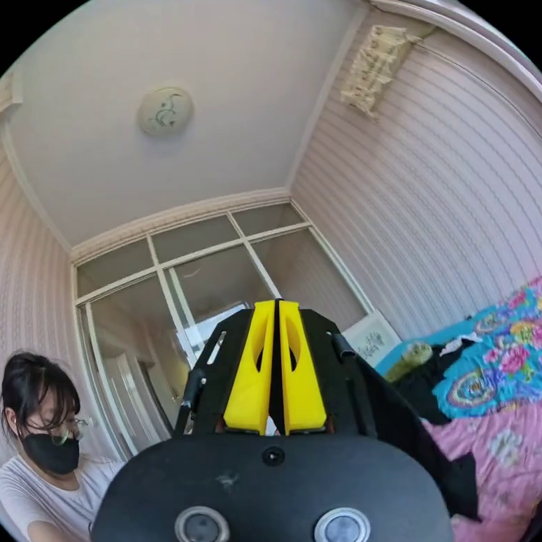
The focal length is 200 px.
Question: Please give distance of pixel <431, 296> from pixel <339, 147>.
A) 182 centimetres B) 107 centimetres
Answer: A)

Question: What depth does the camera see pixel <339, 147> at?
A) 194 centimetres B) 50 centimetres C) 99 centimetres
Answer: A)

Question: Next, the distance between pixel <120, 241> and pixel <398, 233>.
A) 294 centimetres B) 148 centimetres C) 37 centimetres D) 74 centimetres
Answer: A)

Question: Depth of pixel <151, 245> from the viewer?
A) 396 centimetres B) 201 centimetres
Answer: B)

